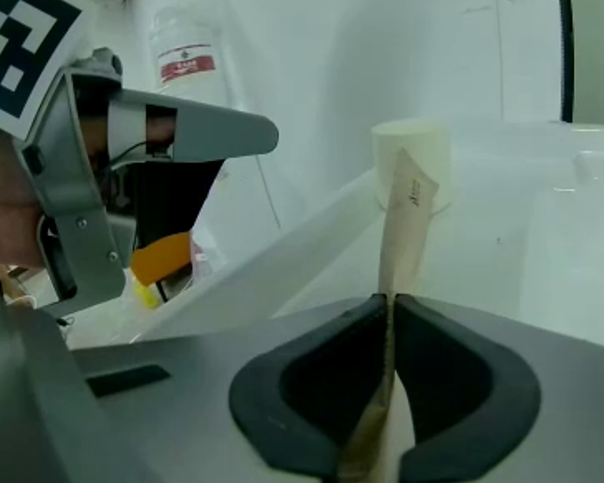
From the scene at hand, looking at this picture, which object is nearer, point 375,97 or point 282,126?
point 375,97

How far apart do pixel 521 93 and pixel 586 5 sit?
0.867 feet

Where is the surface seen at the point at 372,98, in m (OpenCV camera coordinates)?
(0.134, -0.295, 0.451)

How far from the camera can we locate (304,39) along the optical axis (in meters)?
0.509

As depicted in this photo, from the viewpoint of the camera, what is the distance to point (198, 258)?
4.572ft

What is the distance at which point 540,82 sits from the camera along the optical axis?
0.646 ft

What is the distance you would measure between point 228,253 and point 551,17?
1.222 meters

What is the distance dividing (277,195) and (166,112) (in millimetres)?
927

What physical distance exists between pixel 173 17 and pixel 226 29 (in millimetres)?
204

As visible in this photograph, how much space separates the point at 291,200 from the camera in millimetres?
969

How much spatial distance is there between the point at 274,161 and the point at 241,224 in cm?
32.2

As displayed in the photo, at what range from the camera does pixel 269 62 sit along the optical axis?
664 millimetres

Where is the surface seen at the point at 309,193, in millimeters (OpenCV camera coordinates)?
(21, -157, 842)

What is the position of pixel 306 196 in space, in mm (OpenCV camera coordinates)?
(11, -152, 874)

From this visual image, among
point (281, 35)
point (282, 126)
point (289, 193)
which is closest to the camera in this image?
point (281, 35)

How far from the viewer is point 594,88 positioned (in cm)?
18.9

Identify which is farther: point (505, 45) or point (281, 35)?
point (281, 35)

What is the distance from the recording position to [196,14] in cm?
70.8

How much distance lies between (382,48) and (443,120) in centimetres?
19.1

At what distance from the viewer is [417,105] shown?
38.0cm

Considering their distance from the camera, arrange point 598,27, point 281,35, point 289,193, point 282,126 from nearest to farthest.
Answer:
point 598,27 < point 281,35 < point 282,126 < point 289,193

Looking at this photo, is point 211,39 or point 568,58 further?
point 211,39

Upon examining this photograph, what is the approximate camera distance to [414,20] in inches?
11.40
